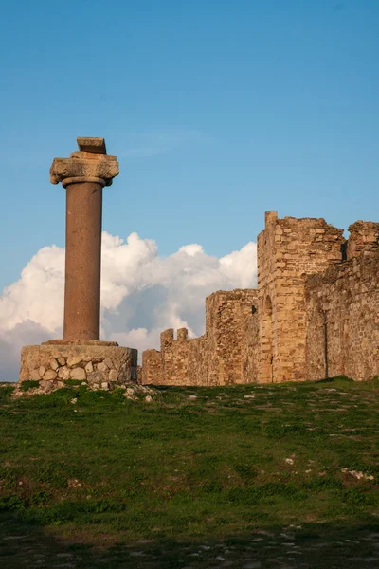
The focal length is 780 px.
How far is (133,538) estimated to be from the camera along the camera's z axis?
8359 millimetres

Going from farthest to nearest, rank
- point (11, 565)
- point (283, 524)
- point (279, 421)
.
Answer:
1. point (279, 421)
2. point (283, 524)
3. point (11, 565)

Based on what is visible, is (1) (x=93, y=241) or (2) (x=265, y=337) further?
(2) (x=265, y=337)

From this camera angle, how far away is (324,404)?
16.1 m

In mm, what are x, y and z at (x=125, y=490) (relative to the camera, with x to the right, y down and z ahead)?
(-846, 2726, 10367)

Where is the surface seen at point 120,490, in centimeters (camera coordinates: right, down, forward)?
(-91, 273, 1039)

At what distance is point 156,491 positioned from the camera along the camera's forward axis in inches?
409

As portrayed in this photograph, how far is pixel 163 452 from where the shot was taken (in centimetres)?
1145

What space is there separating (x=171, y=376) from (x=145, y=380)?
512 cm

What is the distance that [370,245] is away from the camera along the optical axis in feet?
76.2

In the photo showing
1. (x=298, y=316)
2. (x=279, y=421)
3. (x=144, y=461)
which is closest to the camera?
(x=144, y=461)

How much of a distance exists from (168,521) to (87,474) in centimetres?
194

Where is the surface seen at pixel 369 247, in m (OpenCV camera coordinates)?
(5.02, -1.01, 21.80)

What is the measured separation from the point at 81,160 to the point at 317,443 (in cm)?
751

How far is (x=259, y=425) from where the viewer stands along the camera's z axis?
13422mm

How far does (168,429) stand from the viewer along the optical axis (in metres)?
12.8

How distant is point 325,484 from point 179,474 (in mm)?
1996

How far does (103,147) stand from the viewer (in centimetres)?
1625

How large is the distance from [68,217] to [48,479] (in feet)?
22.0

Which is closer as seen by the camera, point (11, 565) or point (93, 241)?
point (11, 565)

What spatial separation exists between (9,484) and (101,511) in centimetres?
153

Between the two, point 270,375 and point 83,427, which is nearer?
point 83,427

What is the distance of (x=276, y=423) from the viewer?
1358cm
